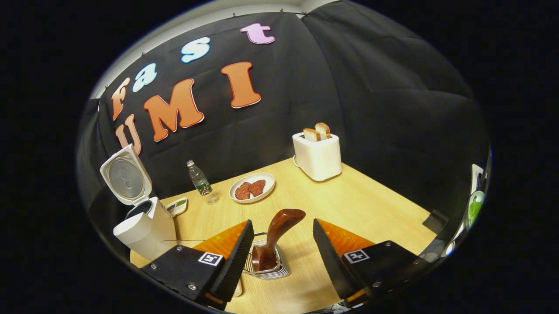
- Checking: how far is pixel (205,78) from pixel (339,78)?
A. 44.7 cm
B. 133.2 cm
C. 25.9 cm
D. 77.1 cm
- D
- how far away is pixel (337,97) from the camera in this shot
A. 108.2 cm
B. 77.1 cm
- B
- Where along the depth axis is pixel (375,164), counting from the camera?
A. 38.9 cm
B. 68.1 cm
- B
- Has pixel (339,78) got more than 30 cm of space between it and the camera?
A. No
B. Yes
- B
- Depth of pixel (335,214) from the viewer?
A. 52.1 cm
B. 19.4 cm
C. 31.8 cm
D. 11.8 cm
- C
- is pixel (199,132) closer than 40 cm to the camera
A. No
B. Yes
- A
